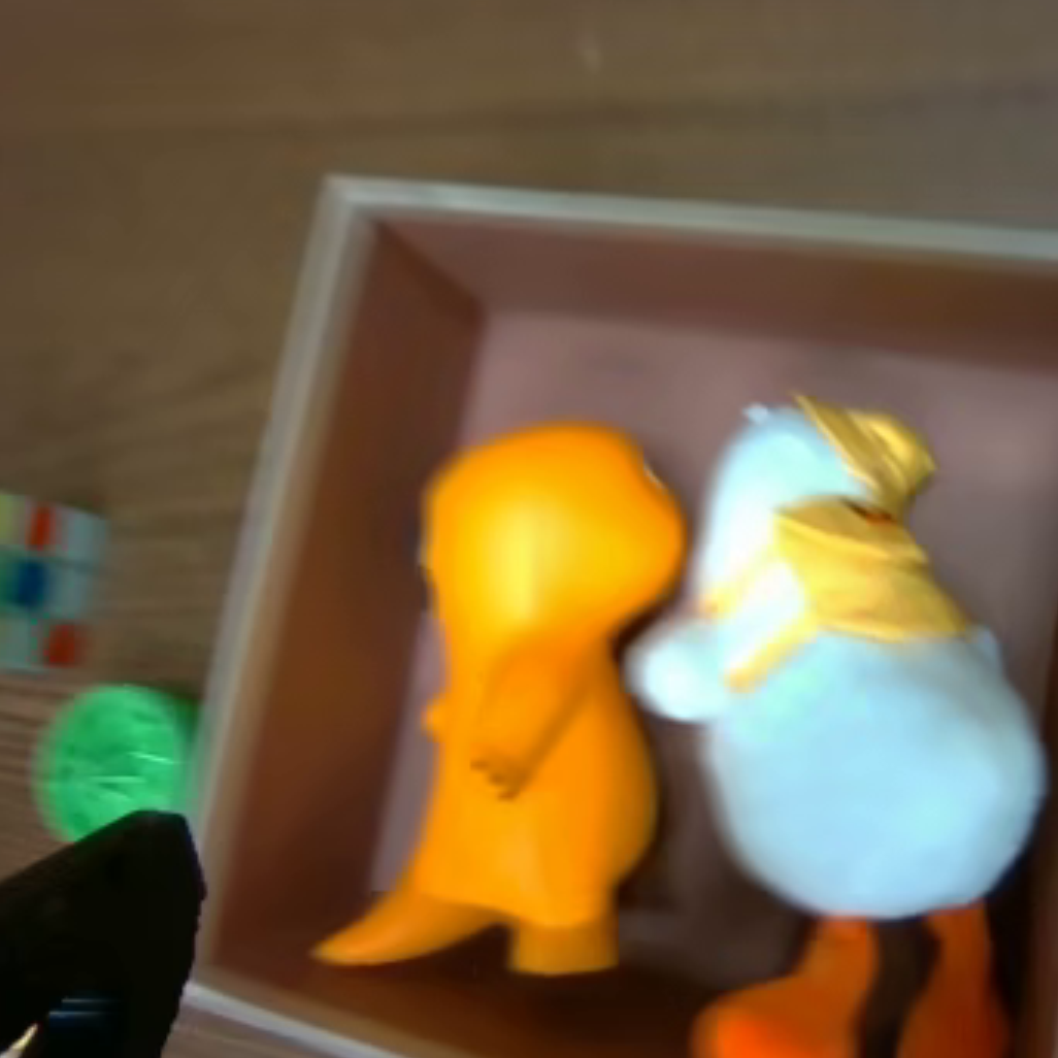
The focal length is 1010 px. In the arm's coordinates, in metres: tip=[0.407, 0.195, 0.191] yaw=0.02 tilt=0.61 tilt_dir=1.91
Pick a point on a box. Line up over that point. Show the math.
Box: at (505, 307)
Spot straight below the gripper: (789, 745)
Error right in the image ≈ -0.095 m
Error up in the image ≈ 0.130 m
Image right, in the arm's axes = (cos(yaw), sin(yaw)) = (cos(0.02), sin(0.02)) = (1.000, 0.020)
Image up, in the arm's axes = (-sin(yaw), cos(yaw)) = (-0.020, 1.000)
Move = error right × image right + error up × image up = -0.095 × (1.000, 0.020) + 0.130 × (-0.020, 1.000) = (-0.098, 0.128) m
New position = tip + move = (0.407, 0.195) + (-0.098, 0.128) = (0.309, 0.323) m
Length of the move = √((-0.098)² + 0.128²) = 0.161 m
Already lined up (within 0.02 m)? 0.161 ≥ 0.02, so no
